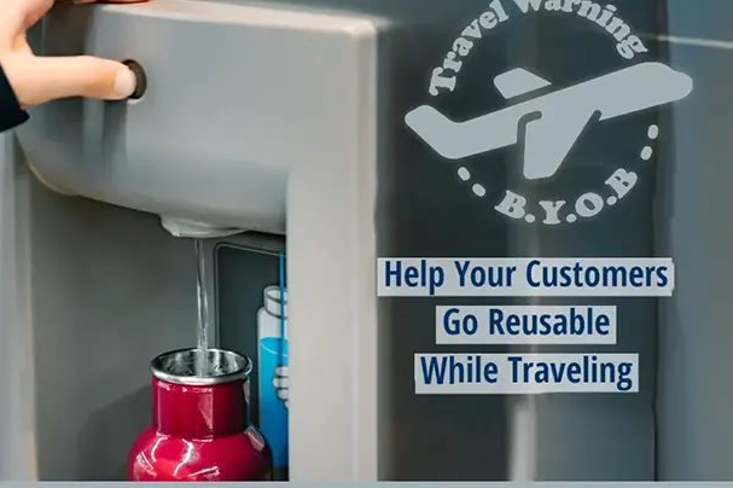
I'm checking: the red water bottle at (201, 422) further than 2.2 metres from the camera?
no

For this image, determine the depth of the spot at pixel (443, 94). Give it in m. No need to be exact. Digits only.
1.10

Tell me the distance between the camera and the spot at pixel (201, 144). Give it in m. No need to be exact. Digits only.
1.09

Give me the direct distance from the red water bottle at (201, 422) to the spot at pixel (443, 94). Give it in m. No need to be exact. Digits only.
0.22

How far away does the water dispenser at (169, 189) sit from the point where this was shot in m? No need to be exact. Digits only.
1.11

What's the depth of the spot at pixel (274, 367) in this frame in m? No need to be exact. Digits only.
1.19

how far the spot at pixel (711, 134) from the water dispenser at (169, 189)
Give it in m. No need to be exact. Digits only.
0.27

